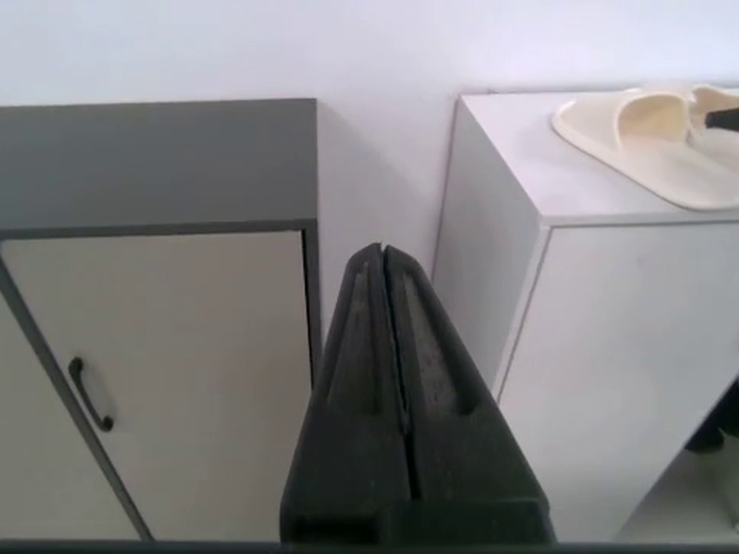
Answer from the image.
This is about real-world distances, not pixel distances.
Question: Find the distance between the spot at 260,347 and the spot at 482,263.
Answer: roughly 23.5cm

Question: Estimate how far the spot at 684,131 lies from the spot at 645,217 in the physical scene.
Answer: It's about 16.2cm.

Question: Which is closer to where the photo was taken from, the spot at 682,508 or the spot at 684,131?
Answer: The spot at 684,131 is closer to the camera.

